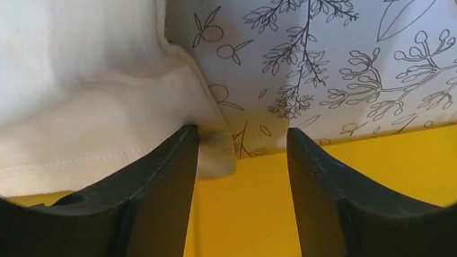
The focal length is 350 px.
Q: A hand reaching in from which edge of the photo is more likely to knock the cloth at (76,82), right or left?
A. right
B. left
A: B.
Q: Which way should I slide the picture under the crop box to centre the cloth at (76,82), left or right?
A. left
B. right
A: B.
